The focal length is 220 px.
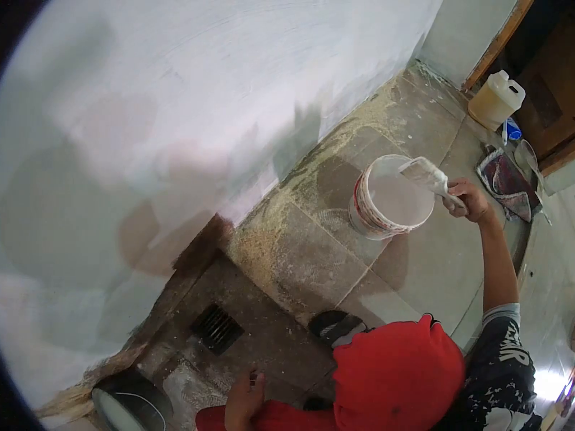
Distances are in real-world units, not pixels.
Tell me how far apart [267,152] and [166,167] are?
0.257 m

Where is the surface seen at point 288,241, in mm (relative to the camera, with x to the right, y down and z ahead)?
(3, 72, 612)

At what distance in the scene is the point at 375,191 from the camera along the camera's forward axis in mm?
602

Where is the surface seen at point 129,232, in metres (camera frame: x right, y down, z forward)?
(-0.246, 0.025, 0.277)

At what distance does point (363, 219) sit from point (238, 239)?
344 millimetres

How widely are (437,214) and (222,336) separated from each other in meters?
0.806

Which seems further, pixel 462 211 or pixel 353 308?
pixel 353 308

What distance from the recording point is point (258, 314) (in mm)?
625

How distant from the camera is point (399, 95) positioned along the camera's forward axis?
0.732 meters

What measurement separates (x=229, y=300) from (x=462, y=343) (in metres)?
0.793

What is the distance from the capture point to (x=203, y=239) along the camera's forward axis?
1.675ft

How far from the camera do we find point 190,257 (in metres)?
0.511

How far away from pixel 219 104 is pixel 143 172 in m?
0.135

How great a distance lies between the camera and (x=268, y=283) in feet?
1.930

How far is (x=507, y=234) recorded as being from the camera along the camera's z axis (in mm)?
543

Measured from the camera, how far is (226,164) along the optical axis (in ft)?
1.271

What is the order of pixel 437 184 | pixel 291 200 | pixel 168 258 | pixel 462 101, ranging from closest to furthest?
pixel 437 184
pixel 168 258
pixel 291 200
pixel 462 101

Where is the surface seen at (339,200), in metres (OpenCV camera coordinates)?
(0.151, -0.046, 0.633)

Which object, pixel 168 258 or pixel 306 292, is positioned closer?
pixel 168 258

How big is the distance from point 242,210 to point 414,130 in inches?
26.57

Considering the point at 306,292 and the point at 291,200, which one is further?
the point at 291,200

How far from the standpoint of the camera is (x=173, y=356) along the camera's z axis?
0.584 m

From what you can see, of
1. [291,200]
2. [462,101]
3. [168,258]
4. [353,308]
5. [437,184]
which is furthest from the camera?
[462,101]
